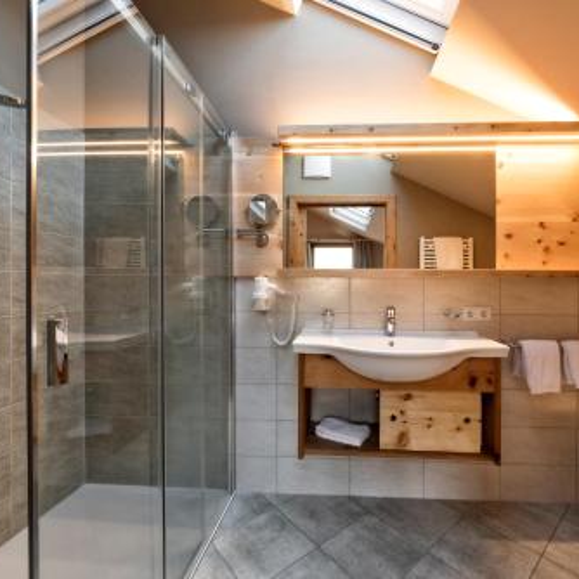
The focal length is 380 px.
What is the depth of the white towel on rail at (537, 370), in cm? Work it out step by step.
Edge pixels: (538, 339), (538, 395)
Real span ≈ 25.6 cm
Span in pixels = 395 - 339 = 56 px
Distance from the camera = focal length * real span / span in pixels = 380 * 25.6 / 56 = 173.7 cm
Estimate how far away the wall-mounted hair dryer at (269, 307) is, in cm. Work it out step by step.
Edge pixels: (276, 280), (273, 343)
Real span ≈ 32.2 cm
Span in pixels = sqrt((276 - 273)^2 + (343 - 280)^2) = 63 px
Distance from the camera = focal length * real span / span in pixels = 380 * 32.2 / 63 = 194.2 cm
